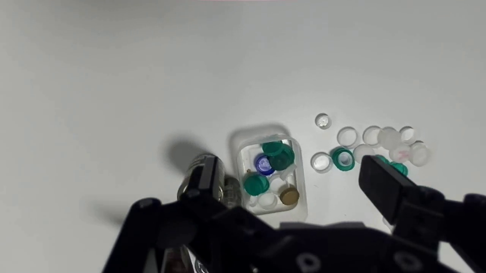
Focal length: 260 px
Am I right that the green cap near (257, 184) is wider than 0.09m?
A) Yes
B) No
B)

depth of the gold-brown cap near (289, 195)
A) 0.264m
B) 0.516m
B)

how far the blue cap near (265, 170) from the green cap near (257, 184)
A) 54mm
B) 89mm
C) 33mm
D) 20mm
C)

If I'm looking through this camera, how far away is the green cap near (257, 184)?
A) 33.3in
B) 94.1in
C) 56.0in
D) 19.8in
D)

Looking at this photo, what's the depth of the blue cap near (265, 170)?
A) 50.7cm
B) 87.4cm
A)

